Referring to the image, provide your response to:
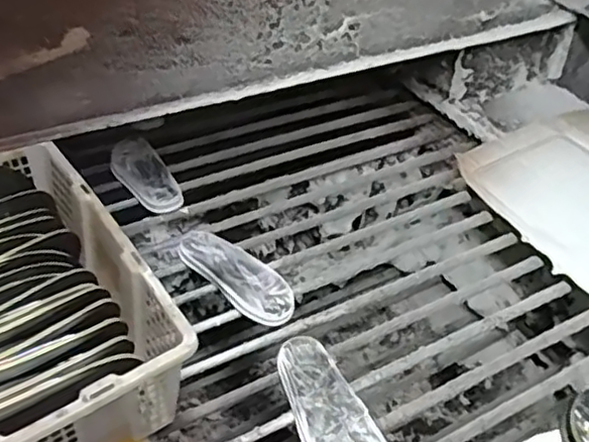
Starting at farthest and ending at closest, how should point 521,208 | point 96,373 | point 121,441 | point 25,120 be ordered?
point 521,208
point 25,120
point 121,441
point 96,373

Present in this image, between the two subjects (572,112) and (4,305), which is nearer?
(4,305)

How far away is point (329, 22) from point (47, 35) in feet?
1.606

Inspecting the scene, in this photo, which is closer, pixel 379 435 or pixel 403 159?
pixel 379 435

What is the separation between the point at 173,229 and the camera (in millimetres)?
1197

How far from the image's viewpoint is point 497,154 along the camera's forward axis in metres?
1.288

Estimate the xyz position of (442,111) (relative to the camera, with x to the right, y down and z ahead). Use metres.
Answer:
(0.333, -0.251, 1.446)

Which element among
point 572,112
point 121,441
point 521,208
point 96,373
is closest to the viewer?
point 96,373

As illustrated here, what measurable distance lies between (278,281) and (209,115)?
1.696 feet

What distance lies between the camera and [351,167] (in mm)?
1351

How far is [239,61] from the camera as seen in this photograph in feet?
3.546

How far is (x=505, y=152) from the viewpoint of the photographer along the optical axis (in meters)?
1.290

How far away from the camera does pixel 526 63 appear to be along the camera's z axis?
147.6 cm

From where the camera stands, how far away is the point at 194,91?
1051 millimetres

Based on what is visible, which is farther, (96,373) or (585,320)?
(585,320)

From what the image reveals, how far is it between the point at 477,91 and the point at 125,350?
105.3cm

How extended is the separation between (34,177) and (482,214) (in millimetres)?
799

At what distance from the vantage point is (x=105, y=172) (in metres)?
1.216

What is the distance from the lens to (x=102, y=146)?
127.3 cm

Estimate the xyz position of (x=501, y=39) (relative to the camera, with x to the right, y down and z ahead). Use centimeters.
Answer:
(43.9, -38.8, 135.6)

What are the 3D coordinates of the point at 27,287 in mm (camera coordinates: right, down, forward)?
(-309, 76, 721)

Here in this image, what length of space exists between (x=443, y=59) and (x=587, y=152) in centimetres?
37.3

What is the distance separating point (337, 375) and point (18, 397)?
0.431 metres
